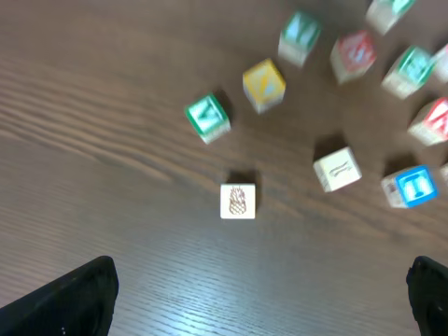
How wide should I open the fingers to get around the pineapple block at pixel (x=237, y=194)? Answer in a sentence. The estimated width of the pineapple block at pixel (x=237, y=194) is 3.0 centimeters.
how far between the yellow-topped cube at pixel (x=264, y=85) and the green-lettered cube at pixel (x=206, y=115)
Answer in a sentence. The vector from the yellow-topped cube at pixel (x=264, y=85) to the green-lettered cube at pixel (x=206, y=115) has a length of 6.0 centimeters.
Work out how far the pineapple block at pixel (x=237, y=194) is from the camera's viewpoint. Answer in a sentence. Measured from the camera, the pineapple block at pixel (x=237, y=194) is 26.8 centimeters away.
